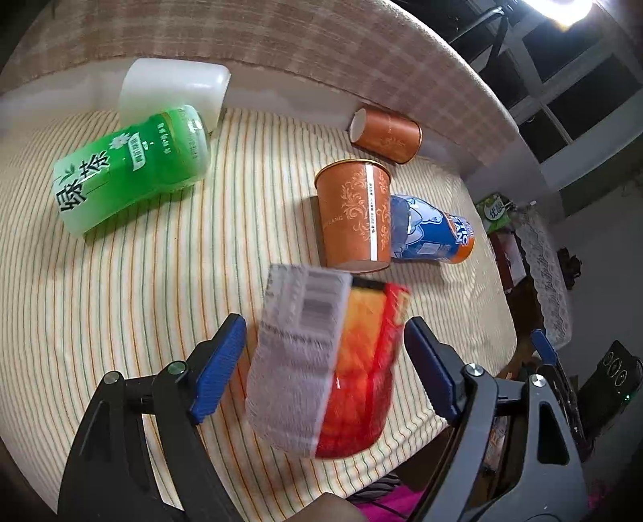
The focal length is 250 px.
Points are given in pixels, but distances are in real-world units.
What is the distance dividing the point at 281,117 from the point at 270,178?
0.344ft

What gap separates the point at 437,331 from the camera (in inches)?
10.27

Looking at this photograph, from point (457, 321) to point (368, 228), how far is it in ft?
0.689

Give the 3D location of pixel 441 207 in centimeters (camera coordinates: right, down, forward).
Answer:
(19.4, -7.8, 36.5)

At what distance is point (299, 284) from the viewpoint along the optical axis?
0.100 m

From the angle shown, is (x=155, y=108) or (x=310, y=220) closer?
(x=155, y=108)

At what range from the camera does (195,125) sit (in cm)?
13.4

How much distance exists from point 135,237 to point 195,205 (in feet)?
0.186

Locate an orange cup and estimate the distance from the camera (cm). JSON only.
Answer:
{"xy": [356, 214], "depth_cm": 18.6}

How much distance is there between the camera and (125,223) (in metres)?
0.145

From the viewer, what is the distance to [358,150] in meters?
0.318

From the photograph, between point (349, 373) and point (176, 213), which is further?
point (176, 213)

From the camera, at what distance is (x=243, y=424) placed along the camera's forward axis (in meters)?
0.137

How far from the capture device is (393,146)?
0.299 meters

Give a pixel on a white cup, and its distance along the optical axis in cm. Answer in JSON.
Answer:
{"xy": [173, 94], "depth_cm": 14.0}

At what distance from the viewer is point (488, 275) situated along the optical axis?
1.250ft

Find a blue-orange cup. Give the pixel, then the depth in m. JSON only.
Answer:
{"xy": [434, 237], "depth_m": 0.226}

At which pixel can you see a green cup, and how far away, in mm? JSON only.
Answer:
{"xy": [128, 169], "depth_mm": 112}

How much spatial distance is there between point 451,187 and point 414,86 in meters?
0.216

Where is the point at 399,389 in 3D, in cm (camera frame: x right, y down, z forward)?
(7.5, 13.1, 20.8)

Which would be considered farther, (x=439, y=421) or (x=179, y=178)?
(x=439, y=421)

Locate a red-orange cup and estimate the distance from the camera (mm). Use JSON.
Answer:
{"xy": [325, 361], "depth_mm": 90}
